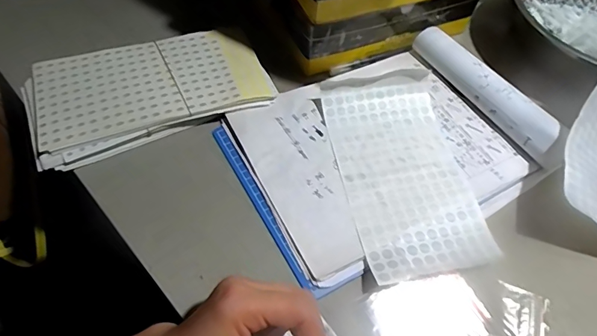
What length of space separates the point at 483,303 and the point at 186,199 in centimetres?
28.3

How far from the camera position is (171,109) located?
422 millimetres

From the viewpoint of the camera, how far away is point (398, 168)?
1.373ft

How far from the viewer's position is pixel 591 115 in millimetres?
417

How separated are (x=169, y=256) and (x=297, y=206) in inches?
4.86

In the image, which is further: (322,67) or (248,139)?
(322,67)

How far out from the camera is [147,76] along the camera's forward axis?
0.443 metres

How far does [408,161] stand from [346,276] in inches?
5.55

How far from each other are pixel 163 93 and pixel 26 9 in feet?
0.940

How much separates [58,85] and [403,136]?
14.58 inches

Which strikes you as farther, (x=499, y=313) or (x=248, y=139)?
(x=248, y=139)

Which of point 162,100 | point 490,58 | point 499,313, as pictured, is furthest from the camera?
point 490,58

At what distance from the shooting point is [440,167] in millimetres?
423

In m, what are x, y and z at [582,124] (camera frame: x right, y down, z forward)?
(0.285, -0.043, 0.410)

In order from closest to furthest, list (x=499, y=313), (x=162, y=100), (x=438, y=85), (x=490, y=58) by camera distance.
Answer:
(x=499, y=313)
(x=162, y=100)
(x=438, y=85)
(x=490, y=58)

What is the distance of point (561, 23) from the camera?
53.7cm

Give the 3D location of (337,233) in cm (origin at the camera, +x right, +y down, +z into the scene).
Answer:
(3.6, 6.0, 37.8)

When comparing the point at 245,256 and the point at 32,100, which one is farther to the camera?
the point at 32,100

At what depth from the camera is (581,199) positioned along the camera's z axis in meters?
0.370

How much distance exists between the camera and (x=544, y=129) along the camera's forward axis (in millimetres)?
423

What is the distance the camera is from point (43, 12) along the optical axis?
21.89 inches

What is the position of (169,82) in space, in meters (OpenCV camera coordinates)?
(-0.140, -0.093, 0.443)

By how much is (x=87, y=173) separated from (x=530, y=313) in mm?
425
